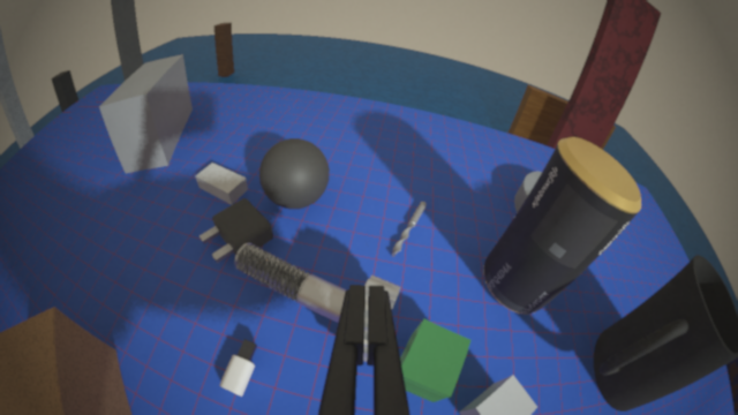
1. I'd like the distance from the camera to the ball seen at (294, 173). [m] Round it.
0.20
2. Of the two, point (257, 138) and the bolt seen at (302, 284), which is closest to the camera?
bolt seen at (302, 284)
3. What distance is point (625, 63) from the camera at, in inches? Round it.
36
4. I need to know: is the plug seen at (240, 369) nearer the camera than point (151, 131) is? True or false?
true
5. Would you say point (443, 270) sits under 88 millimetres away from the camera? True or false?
false
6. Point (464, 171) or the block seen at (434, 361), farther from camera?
point (464, 171)
